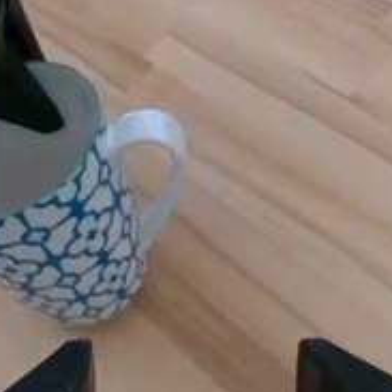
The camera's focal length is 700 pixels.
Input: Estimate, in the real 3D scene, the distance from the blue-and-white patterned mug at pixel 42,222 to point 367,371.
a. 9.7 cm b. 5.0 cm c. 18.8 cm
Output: c. 18.8 cm
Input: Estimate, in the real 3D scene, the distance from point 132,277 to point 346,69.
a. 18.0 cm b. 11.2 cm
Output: a. 18.0 cm
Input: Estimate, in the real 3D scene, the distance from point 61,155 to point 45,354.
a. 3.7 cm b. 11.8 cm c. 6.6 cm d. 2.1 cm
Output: b. 11.8 cm
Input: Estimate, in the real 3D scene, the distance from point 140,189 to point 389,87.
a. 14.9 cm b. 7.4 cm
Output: a. 14.9 cm
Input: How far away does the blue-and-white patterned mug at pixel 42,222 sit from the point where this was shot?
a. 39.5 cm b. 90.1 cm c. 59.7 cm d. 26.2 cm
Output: d. 26.2 cm
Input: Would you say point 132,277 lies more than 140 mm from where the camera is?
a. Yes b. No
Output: a. Yes
